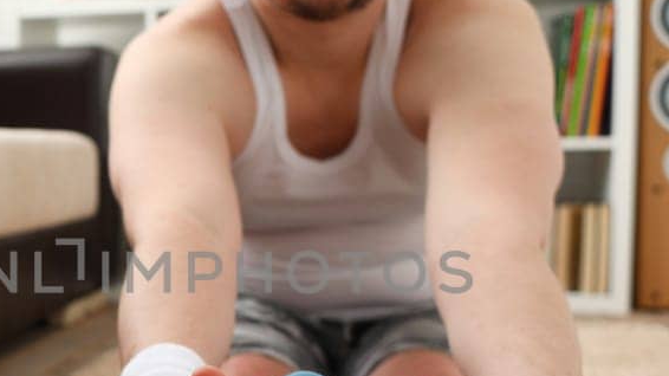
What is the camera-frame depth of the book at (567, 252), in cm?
273.2
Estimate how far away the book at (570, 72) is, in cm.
271.3
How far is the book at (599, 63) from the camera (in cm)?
268.8
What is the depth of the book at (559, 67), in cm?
272.5
